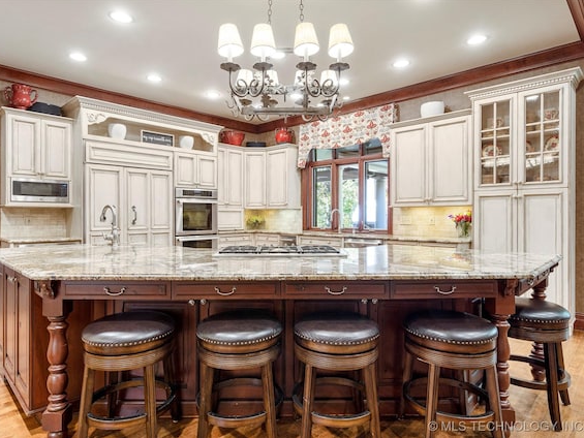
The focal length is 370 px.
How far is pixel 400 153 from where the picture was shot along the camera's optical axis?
15.6ft

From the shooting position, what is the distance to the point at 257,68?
229 centimetres

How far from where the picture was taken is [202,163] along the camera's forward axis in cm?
552

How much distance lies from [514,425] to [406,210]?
332 cm

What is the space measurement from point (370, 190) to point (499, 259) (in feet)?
10.9

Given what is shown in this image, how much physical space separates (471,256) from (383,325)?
0.81m

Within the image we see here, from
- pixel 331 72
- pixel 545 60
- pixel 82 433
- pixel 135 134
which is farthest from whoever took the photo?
pixel 135 134

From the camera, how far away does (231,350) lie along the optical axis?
164cm

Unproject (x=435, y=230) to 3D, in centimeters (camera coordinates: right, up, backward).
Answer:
(187, -15, -480)

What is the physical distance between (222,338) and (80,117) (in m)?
3.84

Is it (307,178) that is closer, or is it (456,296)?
(456,296)

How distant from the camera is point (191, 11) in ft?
9.97

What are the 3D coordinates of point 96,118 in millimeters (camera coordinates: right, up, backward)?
(-2359, 1217, -4395)

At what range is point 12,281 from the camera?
224cm

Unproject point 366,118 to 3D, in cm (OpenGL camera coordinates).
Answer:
(108, 146, -534)

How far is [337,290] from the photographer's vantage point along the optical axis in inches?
70.8

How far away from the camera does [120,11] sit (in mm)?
3013

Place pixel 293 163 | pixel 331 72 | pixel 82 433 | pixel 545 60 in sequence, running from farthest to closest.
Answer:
1. pixel 293 163
2. pixel 545 60
3. pixel 331 72
4. pixel 82 433

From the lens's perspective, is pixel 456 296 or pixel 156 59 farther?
pixel 156 59

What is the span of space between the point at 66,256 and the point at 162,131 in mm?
3400

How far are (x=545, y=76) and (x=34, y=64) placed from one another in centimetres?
538

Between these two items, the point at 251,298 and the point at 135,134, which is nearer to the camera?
the point at 251,298

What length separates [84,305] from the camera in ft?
7.05
